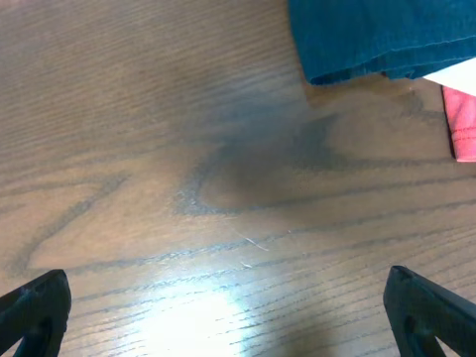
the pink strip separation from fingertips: 0.203 m
